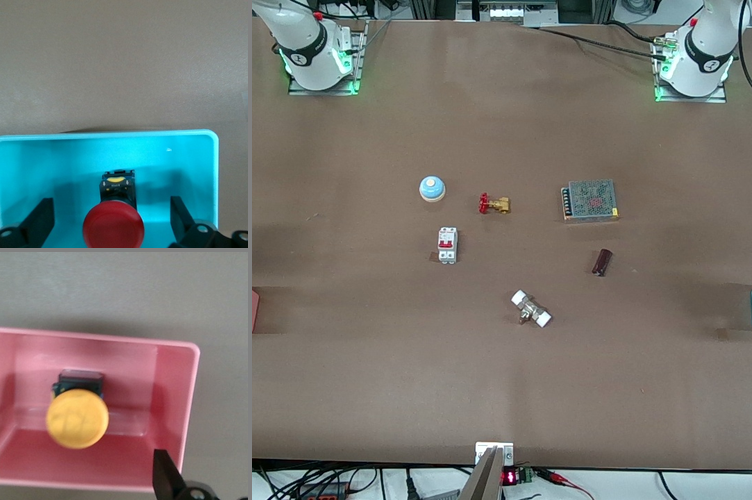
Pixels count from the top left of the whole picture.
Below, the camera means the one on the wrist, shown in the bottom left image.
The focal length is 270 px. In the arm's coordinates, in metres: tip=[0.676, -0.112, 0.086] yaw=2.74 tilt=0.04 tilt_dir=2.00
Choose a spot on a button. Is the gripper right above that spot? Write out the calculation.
Button: at (77, 419)
Going straight down, the gripper lands at: (77, 449)
Gap right in the picture: about 0.001 m
Gap up in the picture: about 0.021 m
Picture right, in the arm's axes = (cos(yaw), sin(yaw)) = (cos(2.74), sin(2.74)) = (-0.920, 0.391)
Picture up, in the arm's axes = (-sin(yaw), cos(yaw)) = (-0.391, -0.920)
Move = gap right * picture right + gap up * picture up = 0.001 * (-0.920, 0.391) + 0.021 * (-0.391, -0.920) = (-0.009, -0.019) m
Target = tip + move = (0.676, -0.112) + (-0.009, -0.019) = (0.667, -0.131) m
Distance to move = sqrt((-0.009)^2 + (-0.019)^2) = 0.021 m
Lined up (within 0.02 m)? 0.021 >= 0.02, so no
